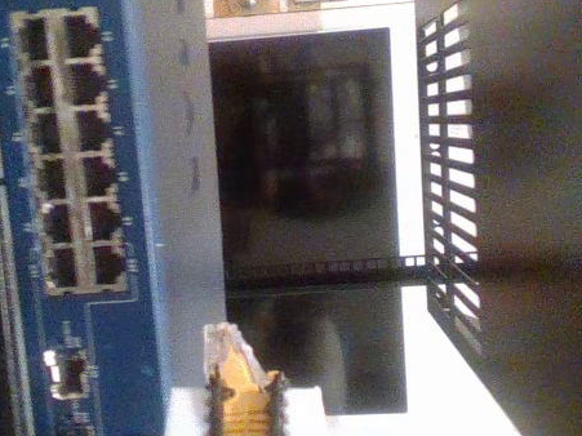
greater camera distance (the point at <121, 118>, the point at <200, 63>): point at <200, 63>
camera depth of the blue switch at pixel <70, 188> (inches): 9.6
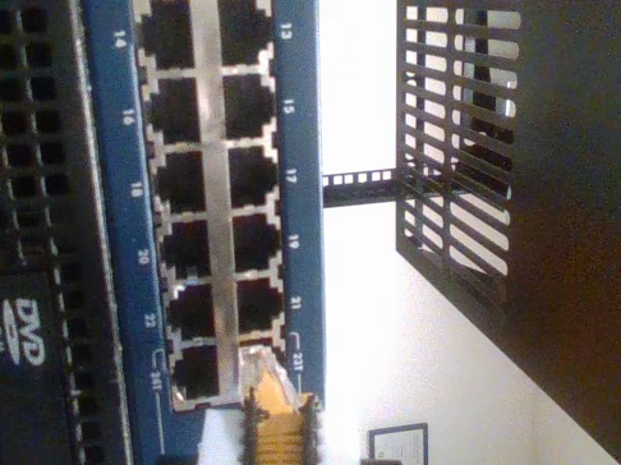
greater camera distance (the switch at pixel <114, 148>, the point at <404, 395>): point at <404, 395>
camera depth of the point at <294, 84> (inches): 6.1
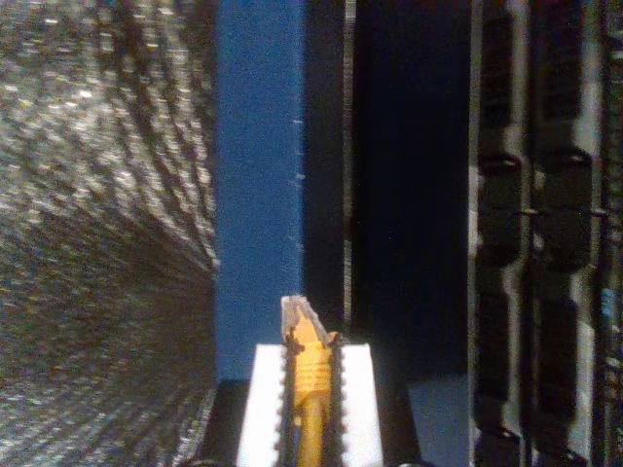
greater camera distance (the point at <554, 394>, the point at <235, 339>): point at <235, 339>
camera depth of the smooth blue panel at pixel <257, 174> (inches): 12.1
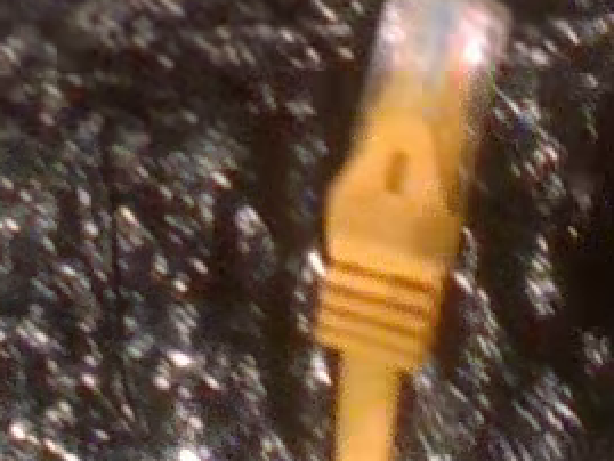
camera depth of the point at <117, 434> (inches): 6.2
